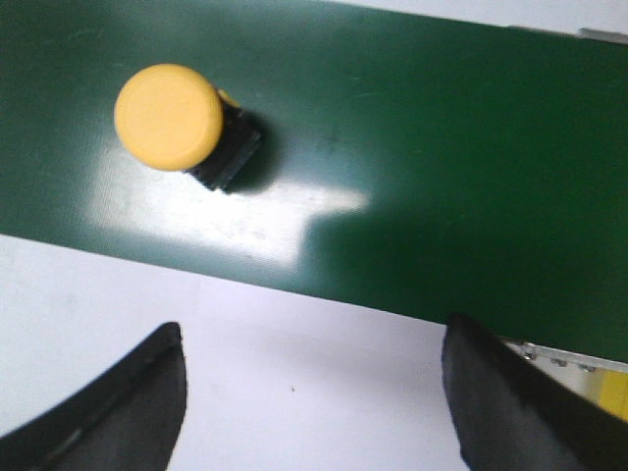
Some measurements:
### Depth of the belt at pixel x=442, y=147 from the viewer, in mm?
235 millimetres

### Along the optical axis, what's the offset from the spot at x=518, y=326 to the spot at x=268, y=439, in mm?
81 millimetres

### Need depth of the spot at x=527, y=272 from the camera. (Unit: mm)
231 millimetres

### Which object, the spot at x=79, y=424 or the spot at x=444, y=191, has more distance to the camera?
The spot at x=444, y=191

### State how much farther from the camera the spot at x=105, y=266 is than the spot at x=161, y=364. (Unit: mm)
224 millimetres

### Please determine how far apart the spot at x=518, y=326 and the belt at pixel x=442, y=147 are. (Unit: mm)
93 millimetres

